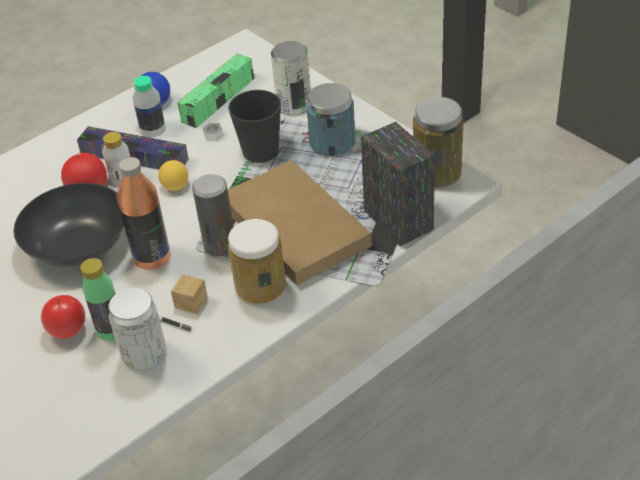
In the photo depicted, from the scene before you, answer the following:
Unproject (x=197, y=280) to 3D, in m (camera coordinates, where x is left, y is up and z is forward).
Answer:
(0.184, -0.061, 1.578)

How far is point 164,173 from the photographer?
175.6 centimetres

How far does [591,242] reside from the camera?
116.4cm

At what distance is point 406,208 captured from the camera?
5.271 ft

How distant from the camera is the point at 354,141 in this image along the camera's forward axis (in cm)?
183.4

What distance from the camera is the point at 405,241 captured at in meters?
1.654

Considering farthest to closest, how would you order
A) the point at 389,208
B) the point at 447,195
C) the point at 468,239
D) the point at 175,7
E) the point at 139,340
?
the point at 175,7
the point at 468,239
the point at 447,195
the point at 389,208
the point at 139,340

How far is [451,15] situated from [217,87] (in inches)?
46.50

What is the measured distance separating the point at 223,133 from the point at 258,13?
1.841 m

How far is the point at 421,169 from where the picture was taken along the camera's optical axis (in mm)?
1572

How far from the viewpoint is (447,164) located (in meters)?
1.710

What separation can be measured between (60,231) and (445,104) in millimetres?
663

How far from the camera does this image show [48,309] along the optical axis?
152.8 centimetres

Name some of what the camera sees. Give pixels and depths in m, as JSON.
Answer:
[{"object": "bottle", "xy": [142, 217], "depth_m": 1.579}, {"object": "jar", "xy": [331, 119], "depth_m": 1.766}]

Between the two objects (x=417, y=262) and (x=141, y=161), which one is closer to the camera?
(x=141, y=161)

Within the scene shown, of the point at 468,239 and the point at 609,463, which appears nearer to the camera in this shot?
the point at 609,463

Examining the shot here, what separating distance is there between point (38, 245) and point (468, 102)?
1.701m

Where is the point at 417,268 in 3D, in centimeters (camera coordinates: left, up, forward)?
(-25.1, -7.3, 270.5)
